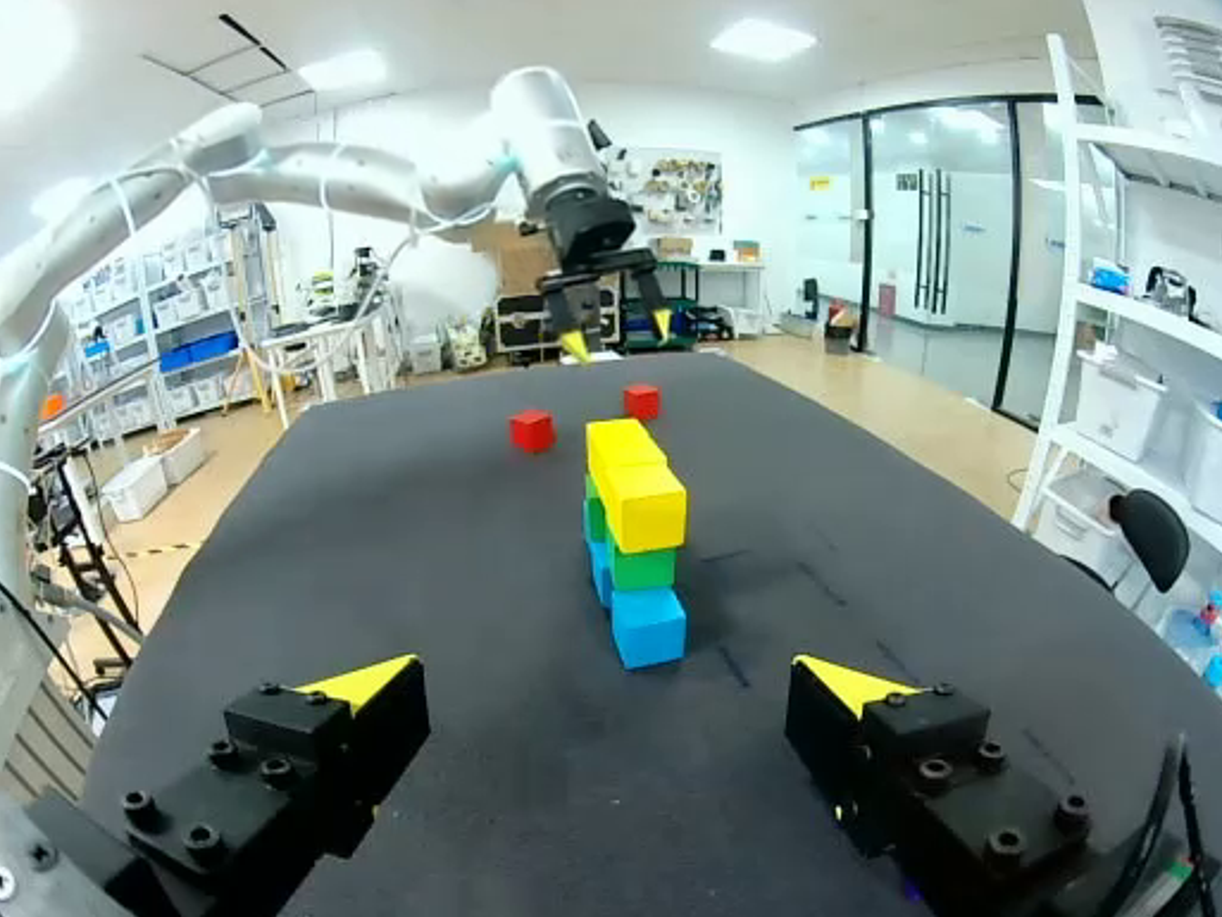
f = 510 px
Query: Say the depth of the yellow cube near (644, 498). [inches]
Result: 8.6 in.
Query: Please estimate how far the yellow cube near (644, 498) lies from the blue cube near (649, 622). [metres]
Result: 0.060 m.
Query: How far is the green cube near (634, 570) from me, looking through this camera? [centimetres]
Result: 24.3 cm.
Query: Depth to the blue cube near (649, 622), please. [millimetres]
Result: 230 mm.
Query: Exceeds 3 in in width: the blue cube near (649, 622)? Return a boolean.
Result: False
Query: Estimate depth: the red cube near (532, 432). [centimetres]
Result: 47.5 cm.
